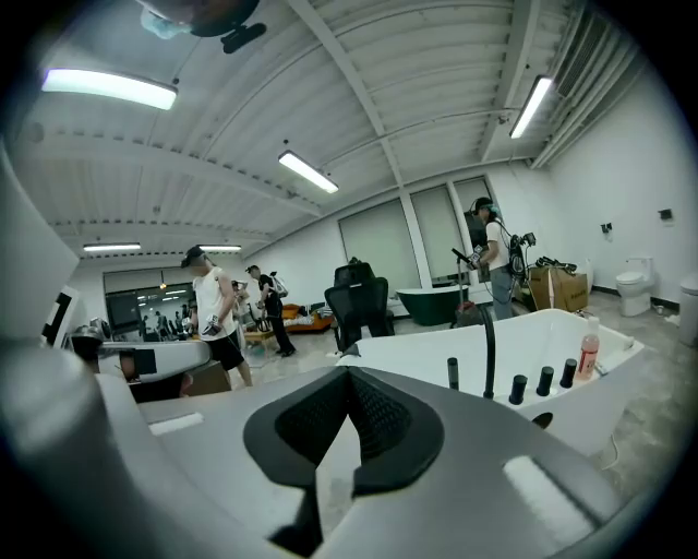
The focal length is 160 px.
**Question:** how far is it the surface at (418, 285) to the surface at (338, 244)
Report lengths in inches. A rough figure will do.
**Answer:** 79 in.

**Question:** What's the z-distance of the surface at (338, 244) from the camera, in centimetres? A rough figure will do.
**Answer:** 380 cm.

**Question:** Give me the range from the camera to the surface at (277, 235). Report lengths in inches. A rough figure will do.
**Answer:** 166 in.

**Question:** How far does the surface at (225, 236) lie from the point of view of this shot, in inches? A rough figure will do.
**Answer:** 126 in.

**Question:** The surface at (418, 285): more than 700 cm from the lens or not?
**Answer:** No.

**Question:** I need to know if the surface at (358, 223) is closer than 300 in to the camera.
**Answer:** Yes.

